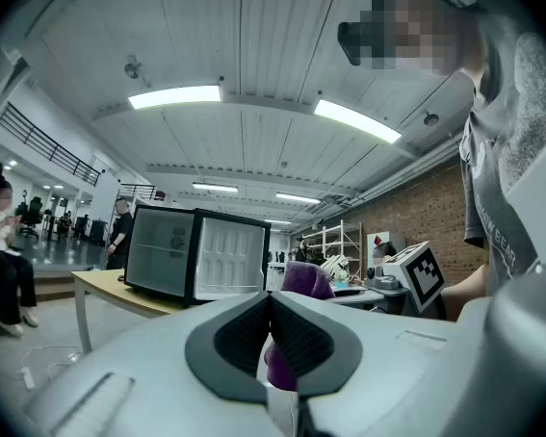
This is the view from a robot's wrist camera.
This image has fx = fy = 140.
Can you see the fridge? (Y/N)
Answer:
Y.
